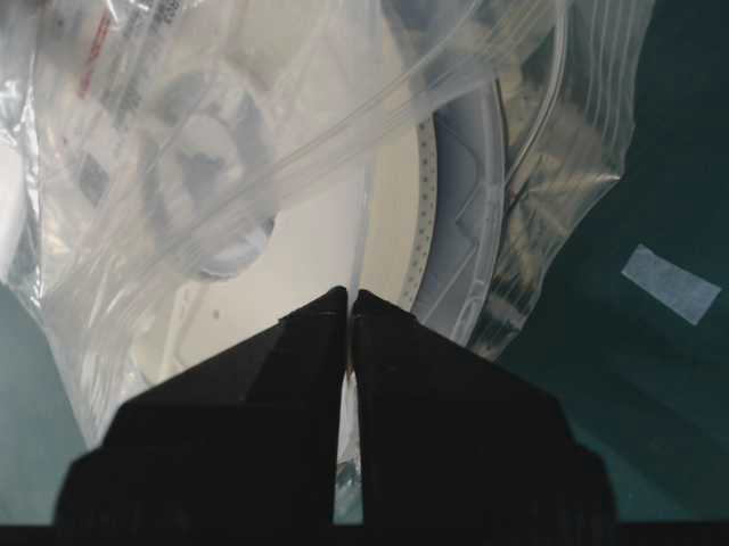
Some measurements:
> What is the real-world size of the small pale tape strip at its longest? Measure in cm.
1.8 centimeters.
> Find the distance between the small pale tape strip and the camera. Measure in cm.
14.6 centimeters.
